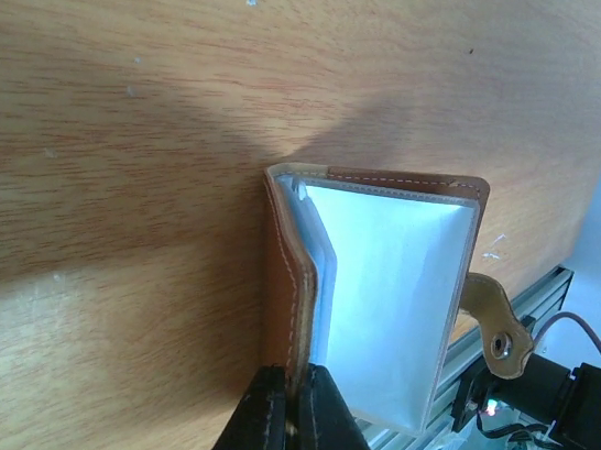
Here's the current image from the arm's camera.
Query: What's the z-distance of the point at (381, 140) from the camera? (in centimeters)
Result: Its depth is about 18.7 cm.
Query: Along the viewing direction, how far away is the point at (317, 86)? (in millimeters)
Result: It's about 149 mm away.
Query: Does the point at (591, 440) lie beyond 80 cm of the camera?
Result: no
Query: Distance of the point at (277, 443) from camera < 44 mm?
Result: no
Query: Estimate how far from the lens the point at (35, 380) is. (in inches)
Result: The depth is 4.2 in.
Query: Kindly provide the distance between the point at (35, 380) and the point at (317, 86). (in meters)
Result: Roughly 0.122 m in a straight line.
